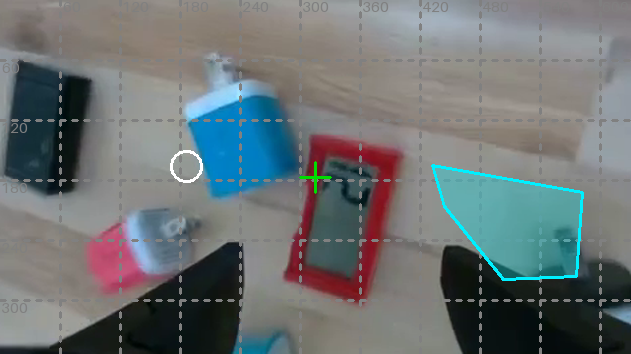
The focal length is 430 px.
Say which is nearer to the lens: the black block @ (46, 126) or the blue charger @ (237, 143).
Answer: The blue charger.
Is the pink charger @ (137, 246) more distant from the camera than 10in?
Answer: No.
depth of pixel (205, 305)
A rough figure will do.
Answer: 3in.
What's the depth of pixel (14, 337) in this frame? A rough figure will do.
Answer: 10in.
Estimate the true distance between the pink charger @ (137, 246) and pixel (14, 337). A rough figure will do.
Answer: 6in.
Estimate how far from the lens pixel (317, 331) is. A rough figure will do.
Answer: 8in.
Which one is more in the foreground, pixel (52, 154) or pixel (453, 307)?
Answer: Pixel (453, 307).
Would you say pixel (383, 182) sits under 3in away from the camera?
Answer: No.
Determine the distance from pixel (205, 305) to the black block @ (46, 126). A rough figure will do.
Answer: 7in.
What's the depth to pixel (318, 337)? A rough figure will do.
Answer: 8in.
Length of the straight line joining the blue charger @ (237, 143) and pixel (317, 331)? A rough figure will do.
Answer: 4in.
